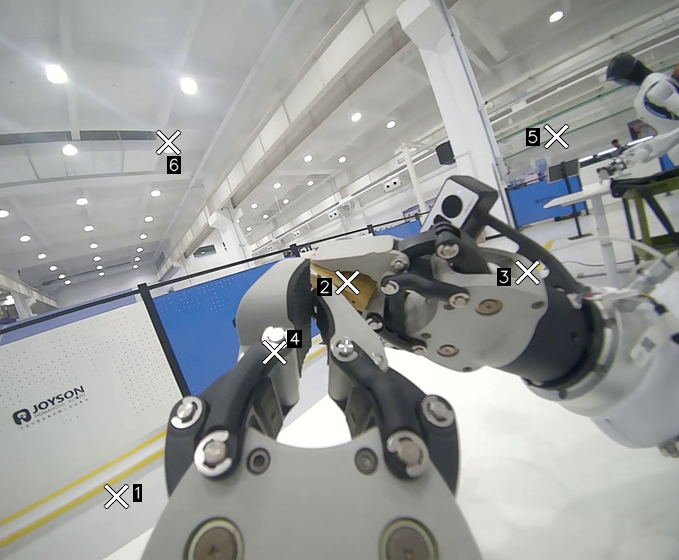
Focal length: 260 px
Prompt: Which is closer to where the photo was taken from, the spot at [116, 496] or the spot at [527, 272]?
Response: The spot at [527, 272]

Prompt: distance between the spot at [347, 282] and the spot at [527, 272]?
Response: 0.4 feet

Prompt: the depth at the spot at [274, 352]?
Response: 0.3 feet

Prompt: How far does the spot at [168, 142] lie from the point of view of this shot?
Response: 17.3 feet

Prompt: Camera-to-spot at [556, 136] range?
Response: 16.0 feet

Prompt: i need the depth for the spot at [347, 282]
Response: 0.6 feet

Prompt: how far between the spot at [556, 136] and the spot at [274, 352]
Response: 24.7 feet

